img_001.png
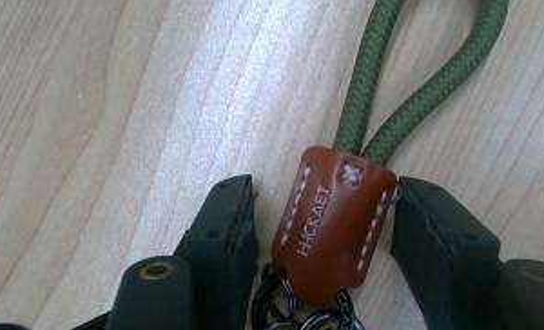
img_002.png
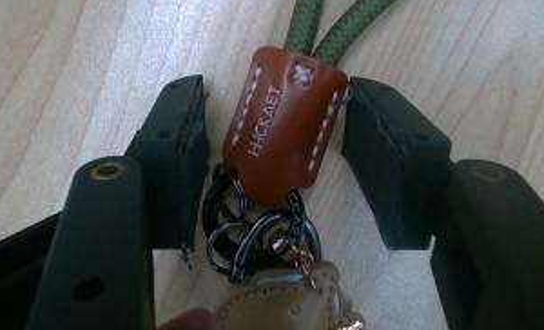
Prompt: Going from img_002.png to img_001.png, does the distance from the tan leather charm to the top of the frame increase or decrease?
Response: increase

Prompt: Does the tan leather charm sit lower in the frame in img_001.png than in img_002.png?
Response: yes

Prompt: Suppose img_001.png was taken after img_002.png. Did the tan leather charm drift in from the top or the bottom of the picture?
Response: the top

